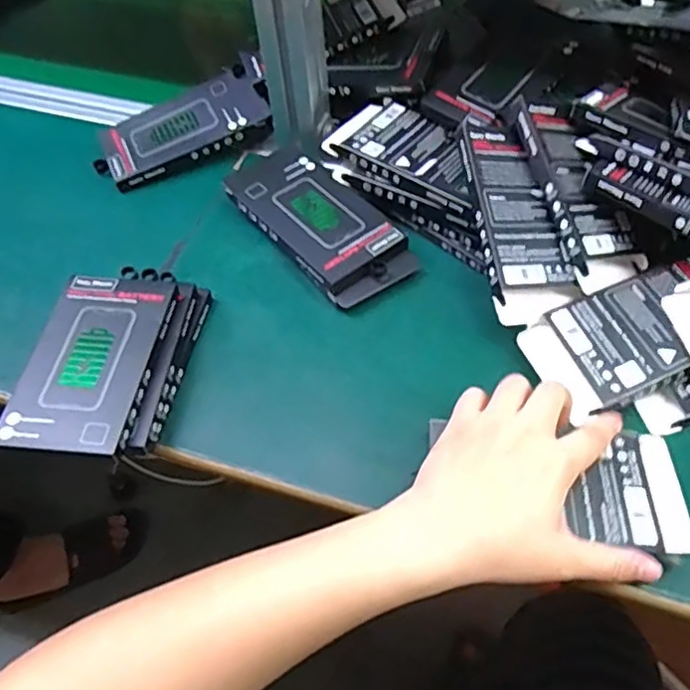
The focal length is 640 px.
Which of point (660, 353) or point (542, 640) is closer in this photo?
point (660, 353)

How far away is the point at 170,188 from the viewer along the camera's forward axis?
57.1 cm

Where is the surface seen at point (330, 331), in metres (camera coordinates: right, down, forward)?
(-0.010, -0.011, 0.473)

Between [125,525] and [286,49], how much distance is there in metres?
0.881

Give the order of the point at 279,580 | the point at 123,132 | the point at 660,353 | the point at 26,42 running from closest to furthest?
the point at 279,580 → the point at 660,353 → the point at 123,132 → the point at 26,42

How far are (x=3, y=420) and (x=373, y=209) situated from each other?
1.002ft

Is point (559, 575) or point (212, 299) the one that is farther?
point (212, 299)

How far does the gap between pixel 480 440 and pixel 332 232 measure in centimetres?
21.4

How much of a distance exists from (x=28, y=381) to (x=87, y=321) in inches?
2.14

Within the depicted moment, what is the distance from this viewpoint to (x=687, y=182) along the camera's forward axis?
43.1 centimetres

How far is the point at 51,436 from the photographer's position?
39.5cm

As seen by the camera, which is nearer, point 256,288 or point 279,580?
point 279,580

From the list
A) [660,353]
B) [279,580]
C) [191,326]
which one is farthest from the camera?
[191,326]

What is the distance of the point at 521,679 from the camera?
58.1 centimetres

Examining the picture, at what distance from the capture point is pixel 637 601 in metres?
0.357

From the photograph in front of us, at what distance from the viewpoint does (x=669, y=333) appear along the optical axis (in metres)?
0.420

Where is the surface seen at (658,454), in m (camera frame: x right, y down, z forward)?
(0.202, 0.070, 0.402)

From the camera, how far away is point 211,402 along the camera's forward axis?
1.463 ft

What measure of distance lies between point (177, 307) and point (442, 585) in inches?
10.20

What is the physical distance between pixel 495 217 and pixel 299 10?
216 millimetres

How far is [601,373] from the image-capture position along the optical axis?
41.5 centimetres

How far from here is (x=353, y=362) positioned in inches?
18.38

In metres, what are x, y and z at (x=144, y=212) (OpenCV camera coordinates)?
(-0.173, -0.116, 0.561)
